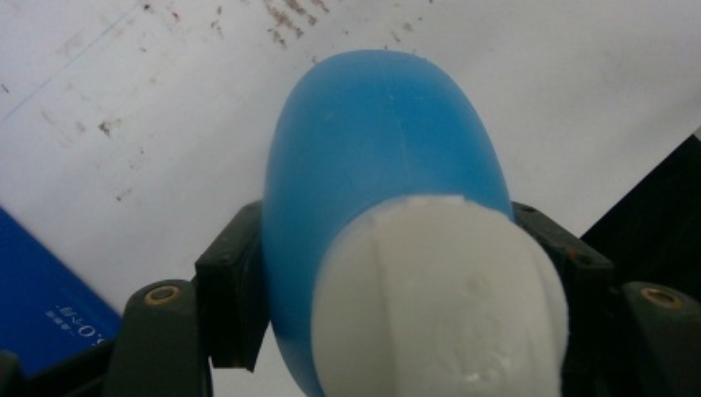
**Question:** Depth of the spot at pixel (227, 376) from the viewer?
A. 83.1 centimeters B. 44.0 centimeters C. 23.3 centimeters D. 156.9 centimeters
**Answer:** C.

**Question:** Depth of the spot at pixel (12, 93) from the viewer?
A. 20.9 centimeters B. 35.7 centimeters
**Answer:** A.

**Question:** Depth of the spot at pixel (100, 359) from the viewer?
A. 11.9 centimeters B. 44.1 centimeters C. 22.9 centimeters D. 6.2 centimeters
**Answer:** D.

**Question:** Depth of the spot at pixel (212, 73) from the viewer?
A. 13.6 centimeters B. 21.8 centimeters
**Answer:** B.

**Question:** Depth of the spot at pixel (237, 28) from the viewer?
A. 36.3 centimeters B. 13.1 centimeters C. 21.8 centimeters
**Answer:** C.

**Question:** Depth of the spot at pixel (152, 138) from the viewer?
A. 36.0 centimeters B. 21.8 centimeters C. 13.2 centimeters D. 8.0 centimeters
**Answer:** B.

**Question:** How far is the spot at pixel (677, 182) from me, looking through this camera?
A. 11.9 centimeters B. 23.5 centimeters C. 33.1 centimeters D. 16.7 centimeters
**Answer:** C.

**Question:** What is the direct line distance between the spot at pixel (677, 182) and the spot at pixel (237, 28)?
A. 39.9 centimeters B. 26.5 centimeters C. 60.3 centimeters
**Answer:** A.

